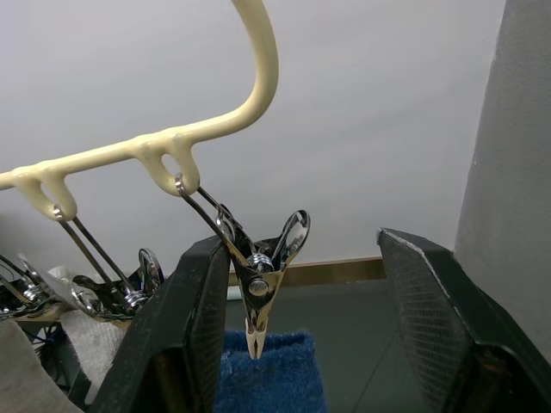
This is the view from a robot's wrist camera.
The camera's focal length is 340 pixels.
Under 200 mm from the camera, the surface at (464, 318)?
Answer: yep
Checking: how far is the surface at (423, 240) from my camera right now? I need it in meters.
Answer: 0.09
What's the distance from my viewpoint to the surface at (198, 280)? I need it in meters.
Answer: 0.07
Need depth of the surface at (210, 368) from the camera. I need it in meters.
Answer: 0.07
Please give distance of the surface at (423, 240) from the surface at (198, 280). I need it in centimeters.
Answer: 6
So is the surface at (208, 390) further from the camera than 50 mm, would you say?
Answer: yep
